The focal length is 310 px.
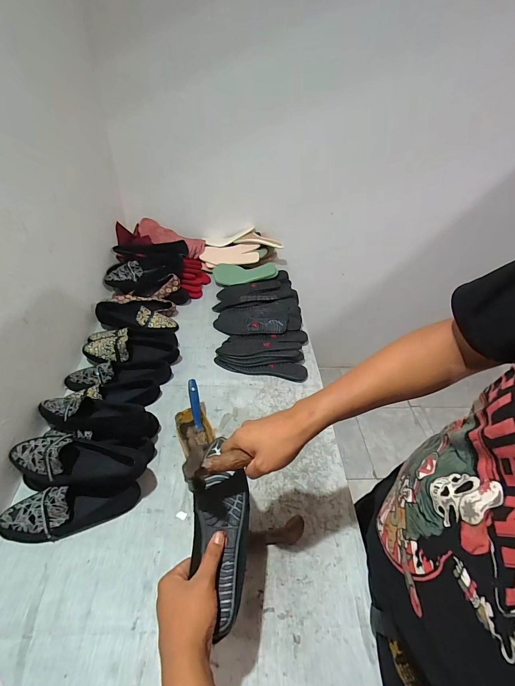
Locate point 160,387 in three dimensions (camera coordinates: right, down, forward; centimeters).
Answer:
(-26.1, 12.1, 83.6)

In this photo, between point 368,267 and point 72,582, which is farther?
point 368,267

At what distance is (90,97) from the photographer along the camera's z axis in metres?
0.944

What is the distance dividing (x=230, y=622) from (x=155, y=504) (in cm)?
30.6

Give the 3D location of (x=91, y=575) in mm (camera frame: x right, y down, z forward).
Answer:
(-285, 401, 533)

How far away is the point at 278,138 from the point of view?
1.095 meters

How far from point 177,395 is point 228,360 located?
0.582ft

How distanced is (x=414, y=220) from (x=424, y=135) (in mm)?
404

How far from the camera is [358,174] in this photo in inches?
53.06

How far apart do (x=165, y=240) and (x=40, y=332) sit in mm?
657

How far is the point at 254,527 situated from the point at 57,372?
1.942 ft

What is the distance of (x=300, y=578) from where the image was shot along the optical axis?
1.808ft

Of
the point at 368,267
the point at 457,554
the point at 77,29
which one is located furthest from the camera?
the point at 368,267

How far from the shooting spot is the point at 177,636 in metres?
0.331

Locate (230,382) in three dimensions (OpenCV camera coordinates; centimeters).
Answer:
(-7.5, 11.1, 87.7)

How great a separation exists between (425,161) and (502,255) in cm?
83.6

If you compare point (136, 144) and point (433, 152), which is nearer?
point (136, 144)

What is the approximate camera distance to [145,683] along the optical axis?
1.467ft

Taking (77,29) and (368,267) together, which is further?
(368,267)

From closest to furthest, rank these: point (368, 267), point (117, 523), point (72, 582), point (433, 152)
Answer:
point (72, 582)
point (117, 523)
point (433, 152)
point (368, 267)

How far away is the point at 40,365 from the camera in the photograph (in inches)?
27.50

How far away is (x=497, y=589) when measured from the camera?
0.647 ft

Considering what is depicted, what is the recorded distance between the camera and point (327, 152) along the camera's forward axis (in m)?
1.172
